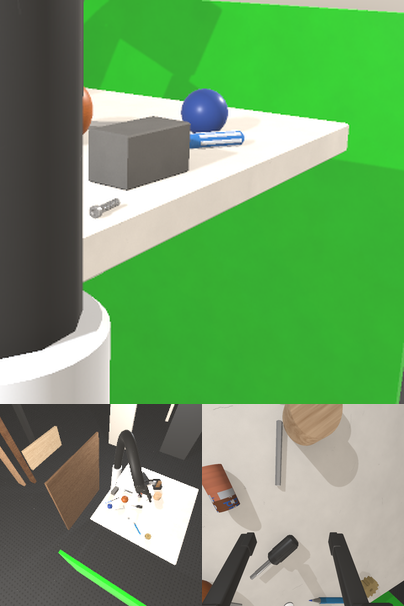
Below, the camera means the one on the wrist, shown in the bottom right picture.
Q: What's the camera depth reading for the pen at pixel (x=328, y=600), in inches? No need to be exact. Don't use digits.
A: Ten inches
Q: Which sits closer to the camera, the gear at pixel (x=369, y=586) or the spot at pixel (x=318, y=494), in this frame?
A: The spot at pixel (x=318, y=494)
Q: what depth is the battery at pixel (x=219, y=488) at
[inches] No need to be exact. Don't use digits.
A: Five inches
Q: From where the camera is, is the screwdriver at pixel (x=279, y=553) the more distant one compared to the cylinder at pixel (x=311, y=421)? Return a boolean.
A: True
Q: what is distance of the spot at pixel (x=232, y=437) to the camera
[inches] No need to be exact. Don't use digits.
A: Six inches
